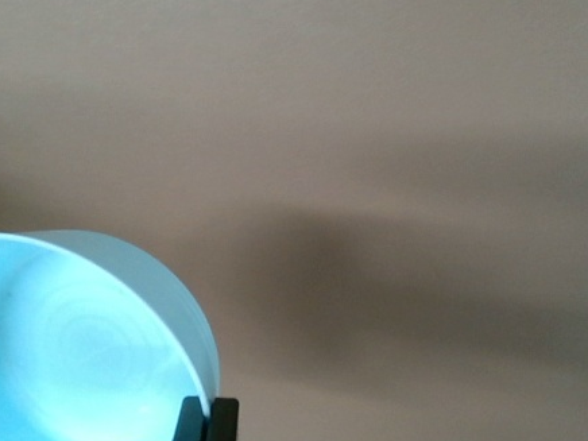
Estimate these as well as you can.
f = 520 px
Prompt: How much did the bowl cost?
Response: Can't tell from the photo

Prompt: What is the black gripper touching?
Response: The rim of the bowl

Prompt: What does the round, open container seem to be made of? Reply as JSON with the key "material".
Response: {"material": "plastic"}

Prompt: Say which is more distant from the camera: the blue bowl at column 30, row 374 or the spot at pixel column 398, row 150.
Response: the spot at pixel column 398, row 150

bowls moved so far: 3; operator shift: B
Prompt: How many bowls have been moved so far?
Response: 3 bowls

